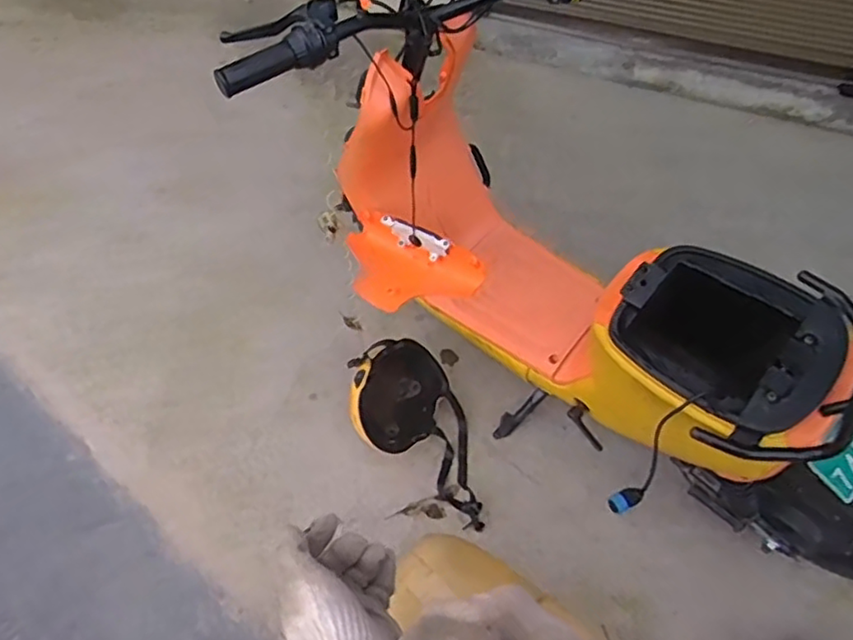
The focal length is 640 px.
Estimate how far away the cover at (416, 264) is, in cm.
123.6
